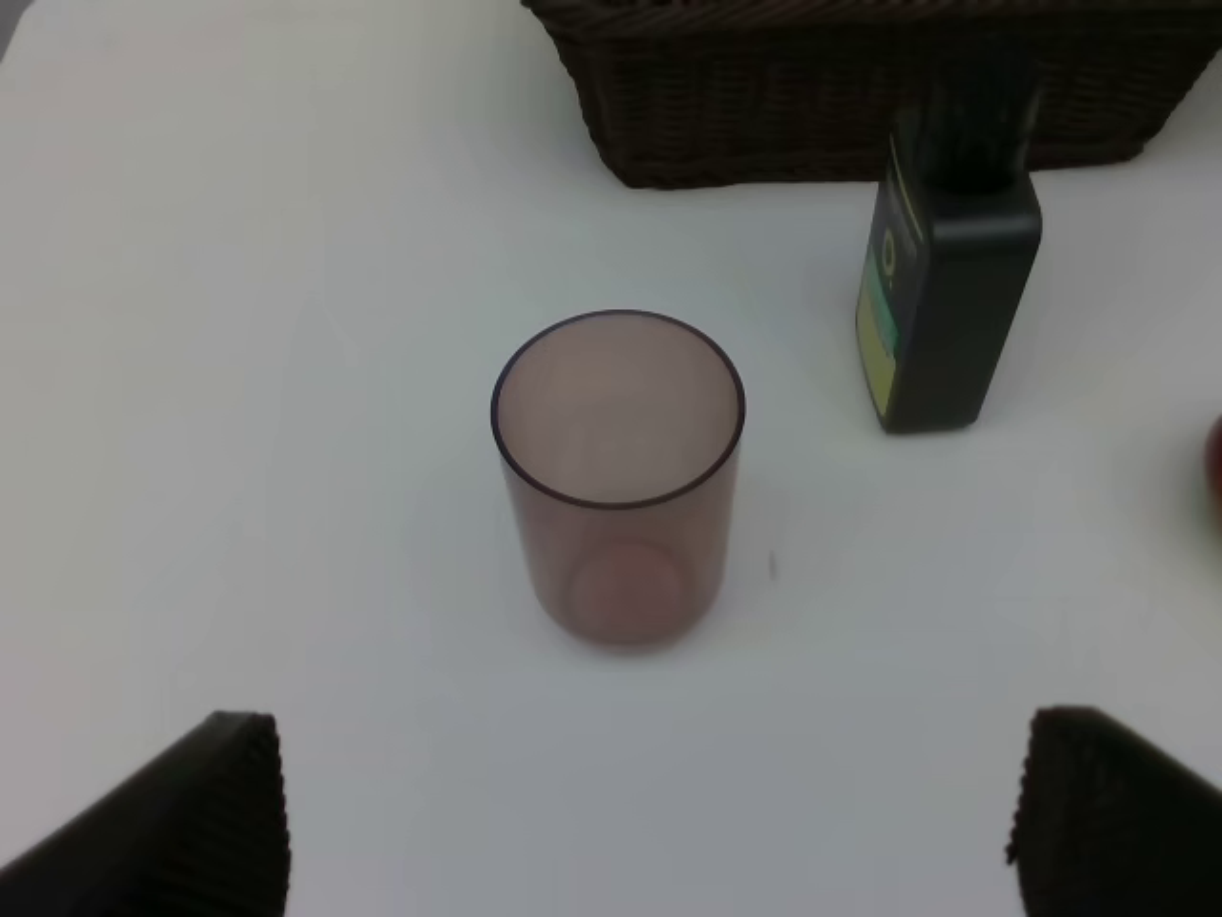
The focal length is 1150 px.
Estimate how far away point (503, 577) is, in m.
0.402
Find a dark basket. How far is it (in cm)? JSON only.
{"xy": [701, 94], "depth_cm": 47.2}
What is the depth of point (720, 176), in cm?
51.7
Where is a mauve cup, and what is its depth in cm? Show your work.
Pixel: (617, 405)
Edge pixels: (617, 312), (617, 642)
Apparent span = 642 - 312 = 330 px
Actual span ~ 10.9 cm
Depth = focal length * actual span / apparent span = 1150 * 10.9 / 330 = 38.0 cm
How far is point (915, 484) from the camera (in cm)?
43.0
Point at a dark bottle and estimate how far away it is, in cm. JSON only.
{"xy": [957, 228], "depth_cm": 35.6}
